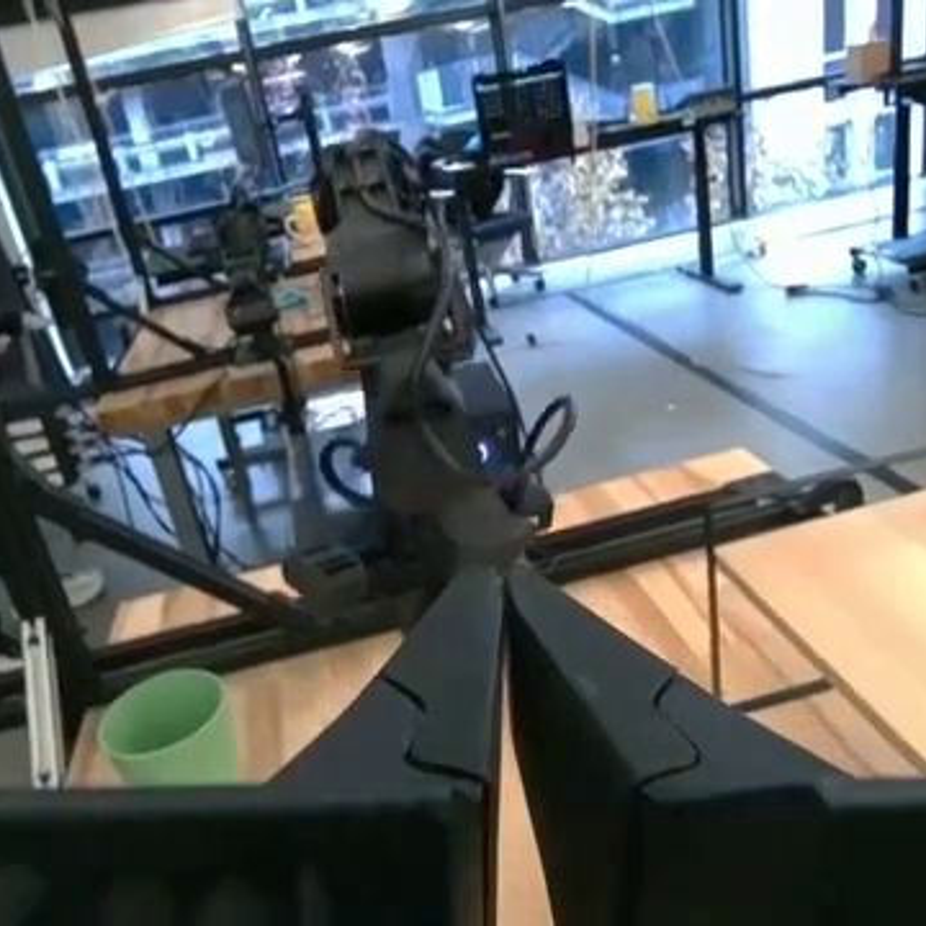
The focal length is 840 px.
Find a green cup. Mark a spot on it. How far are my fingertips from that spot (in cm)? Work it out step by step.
Where the fingertips would meet: pixel (520, 606), depth ~ 10.9 cm
Green cup: pixel (189, 760), depth ~ 53.7 cm
Forward = object depth - fingertip depth = 53.7 - 10.9 = 42.8 cm
Right of the fingertips ~ -17.1 cm
Down from the fingertips ~ 17.2 cm
Straight-line distance = sqrt(forward**2 + right**2 + down**2) = sqrt(42.8**2 + (-17.1)**2 + 17.2**2) = 49.2 cm
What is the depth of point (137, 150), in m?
4.514
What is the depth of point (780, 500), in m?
0.860
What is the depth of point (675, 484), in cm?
96.5
